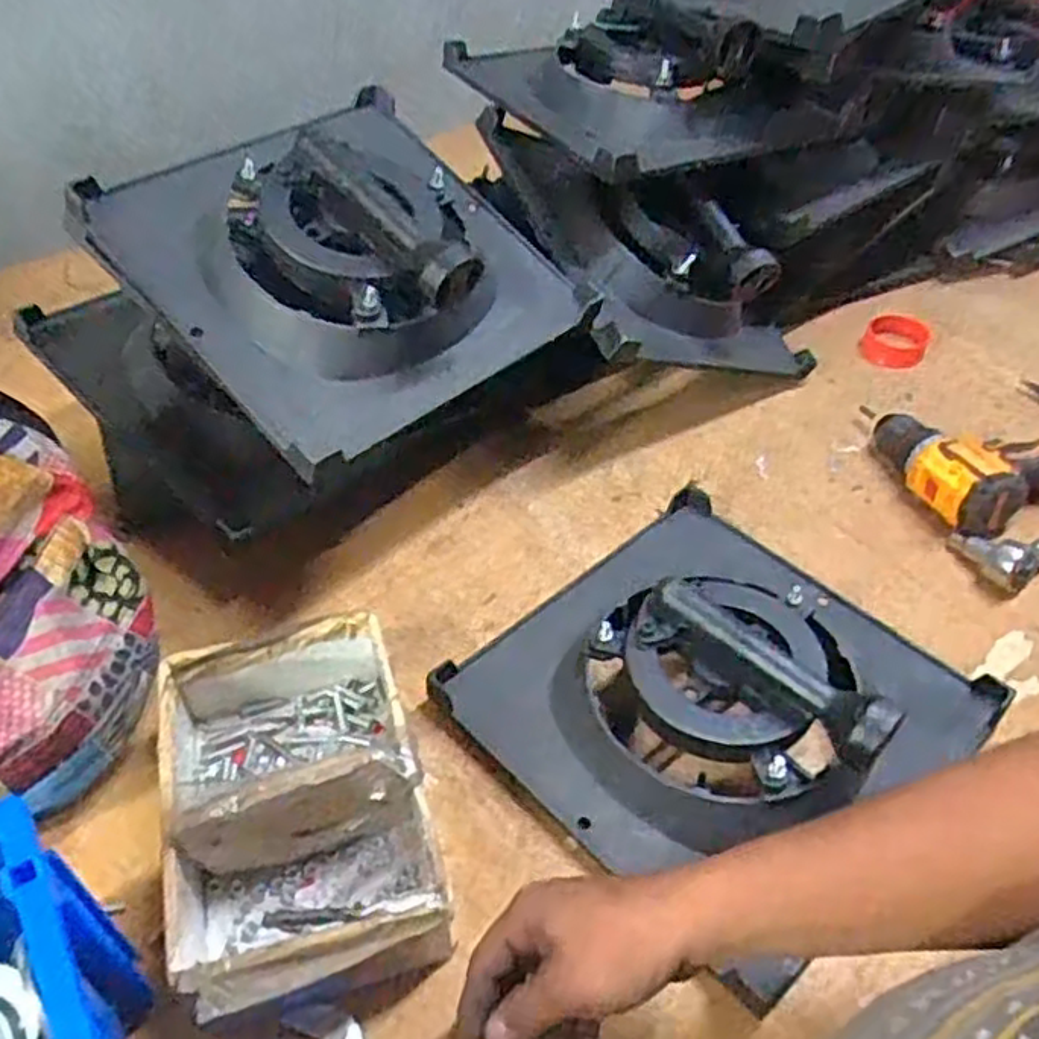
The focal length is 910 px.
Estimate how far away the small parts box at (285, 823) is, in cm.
56.7
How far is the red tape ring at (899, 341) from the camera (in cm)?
98.7
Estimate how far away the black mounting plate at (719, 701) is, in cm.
63.9
